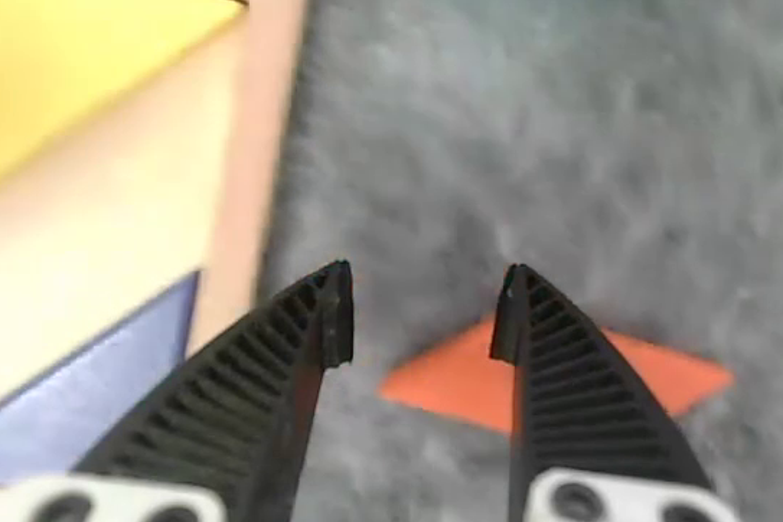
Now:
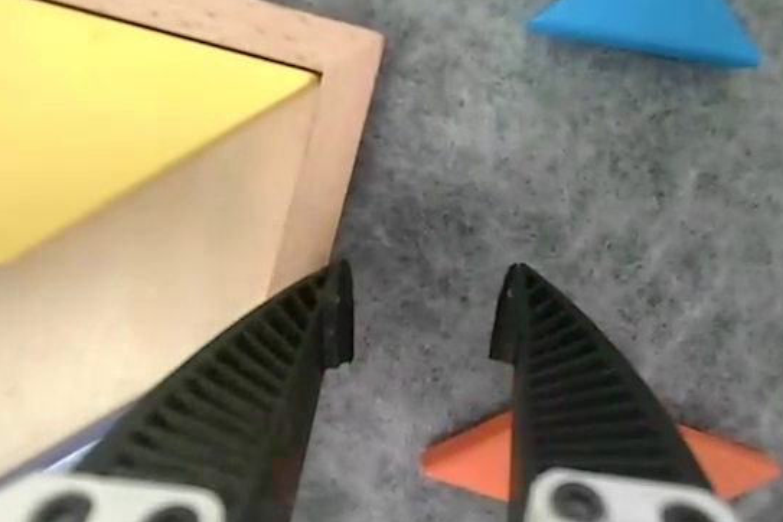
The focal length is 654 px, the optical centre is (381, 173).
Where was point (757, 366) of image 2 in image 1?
[709, 280]
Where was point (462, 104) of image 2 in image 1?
[395, 30]
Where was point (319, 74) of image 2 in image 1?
[246, 3]
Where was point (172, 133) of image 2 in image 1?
[102, 69]
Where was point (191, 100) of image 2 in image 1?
[119, 35]
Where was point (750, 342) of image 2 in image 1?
[699, 252]
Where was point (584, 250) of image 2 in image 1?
[527, 169]
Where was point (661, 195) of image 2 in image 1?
[600, 110]
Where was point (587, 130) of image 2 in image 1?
[522, 50]
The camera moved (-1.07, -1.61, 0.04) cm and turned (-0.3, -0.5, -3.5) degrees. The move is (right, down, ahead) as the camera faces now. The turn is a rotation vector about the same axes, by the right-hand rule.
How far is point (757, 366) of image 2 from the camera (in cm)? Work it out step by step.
Match in image 1: (709, 280)
Lens distortion: small
With the camera's turn undone = (709, 280) rotated by (0.3, 0.5, 3.5) degrees = (709, 297)
Parallax in y = 297 − 366 = -69 px
Pixels from centre = 297 − 173 = 124 px
Depth = (focal length × move down − pixels from centre × move ahead) ÷ parallax = (654 × (-1.61) − 124 × 0.04) ÷ (-69) = (-1052.94 − 4.96) ÷ (-69) = -1057.9 ÷ (-69) = 15.3 cm
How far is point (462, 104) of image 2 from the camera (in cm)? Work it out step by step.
Match in image 1: (395, 30)
Lens distortion: small
With the camera's turn undone = (395, 30) rotated by (0.3, 0.5, 3.5) degrees = (410, 28)
Parallax in y = 28 − 104 = -76 px
Pixels from centre = 28 − 173 = -145 px
Depth = (focal length × move down − pixels from centre × move ahead) ÷ parallax = (654 × (-1.61) − (-145) × 0.04) ÷ (-76) = (-1052.94 − (-5.8)) ÷ (-76) = -1047.14 ÷ (-76) = 13.8 cm
